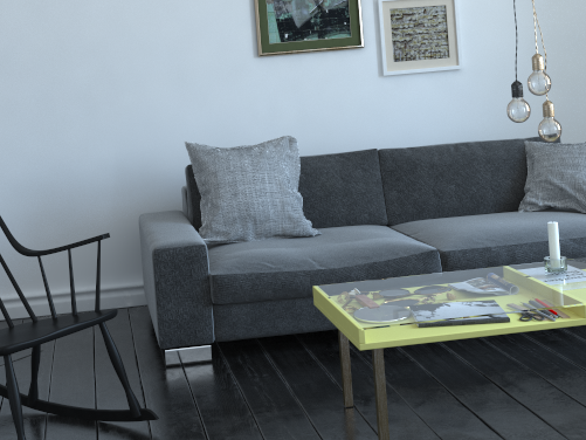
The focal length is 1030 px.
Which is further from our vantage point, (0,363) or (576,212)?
(576,212)

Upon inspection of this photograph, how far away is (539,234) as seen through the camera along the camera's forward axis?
14.6 ft

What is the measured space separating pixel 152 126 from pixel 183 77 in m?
0.29

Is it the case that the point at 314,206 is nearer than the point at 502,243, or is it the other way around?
the point at 502,243

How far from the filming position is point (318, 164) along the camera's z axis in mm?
4999

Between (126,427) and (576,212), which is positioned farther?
(576,212)

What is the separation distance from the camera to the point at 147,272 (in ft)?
15.0

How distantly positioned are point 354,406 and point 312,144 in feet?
6.61

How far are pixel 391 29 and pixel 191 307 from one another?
201 centimetres

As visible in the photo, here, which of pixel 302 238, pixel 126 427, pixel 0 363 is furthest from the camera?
pixel 302 238

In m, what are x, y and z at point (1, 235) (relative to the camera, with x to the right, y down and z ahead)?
(-1.45, 0.08, 5.11)

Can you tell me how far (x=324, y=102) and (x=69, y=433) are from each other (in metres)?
2.44

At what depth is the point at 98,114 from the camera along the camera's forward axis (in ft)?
16.8

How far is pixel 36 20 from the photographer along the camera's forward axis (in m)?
5.00

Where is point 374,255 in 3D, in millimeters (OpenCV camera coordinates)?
(333, 140, 4321)

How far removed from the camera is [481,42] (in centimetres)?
547

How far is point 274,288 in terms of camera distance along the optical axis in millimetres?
4194

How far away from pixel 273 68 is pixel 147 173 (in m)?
0.84

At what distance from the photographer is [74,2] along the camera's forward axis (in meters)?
5.02

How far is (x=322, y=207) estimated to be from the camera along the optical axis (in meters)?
4.95

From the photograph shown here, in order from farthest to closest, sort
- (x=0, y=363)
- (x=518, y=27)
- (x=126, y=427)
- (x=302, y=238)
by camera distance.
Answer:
(x=518, y=27), (x=302, y=238), (x=0, y=363), (x=126, y=427)

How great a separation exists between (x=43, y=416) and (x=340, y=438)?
109cm

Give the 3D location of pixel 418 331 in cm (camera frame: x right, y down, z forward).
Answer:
(37, 32, 316)
